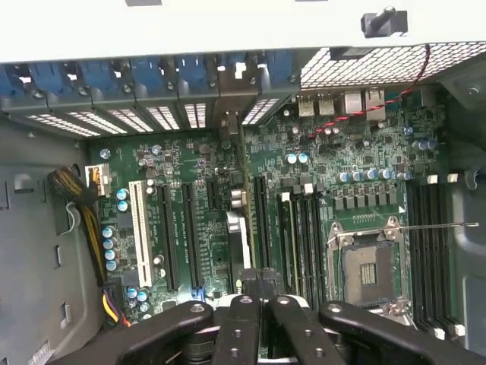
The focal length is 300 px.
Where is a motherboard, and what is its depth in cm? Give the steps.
Pixel: (201, 208)
Edge pixels: (101, 218), (406, 197)
Span in the image = √((406 − 101)² + (218 − 197)²) = 306 px
Real span ≈ 27.5 cm
Distance from the camera = focal length × real span ÷ span in the image = 300 × 27.5 ÷ 306 = 27.0 cm
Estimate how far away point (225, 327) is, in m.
0.09
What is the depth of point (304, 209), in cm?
26.5
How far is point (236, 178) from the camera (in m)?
0.25
